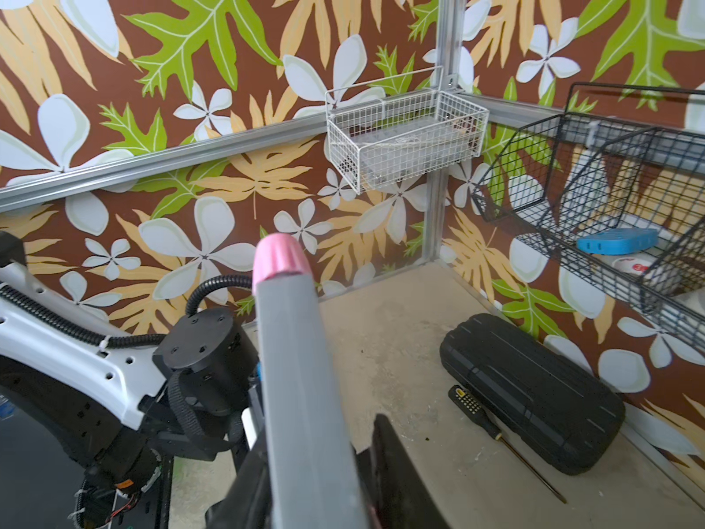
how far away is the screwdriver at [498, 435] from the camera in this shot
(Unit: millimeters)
499

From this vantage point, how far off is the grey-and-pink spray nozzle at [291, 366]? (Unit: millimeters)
65

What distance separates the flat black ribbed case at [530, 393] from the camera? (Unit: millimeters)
493

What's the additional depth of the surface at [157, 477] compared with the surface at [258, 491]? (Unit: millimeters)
406

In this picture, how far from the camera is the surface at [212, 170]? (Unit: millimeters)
563

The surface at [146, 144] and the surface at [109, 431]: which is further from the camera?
surface at [146, 144]

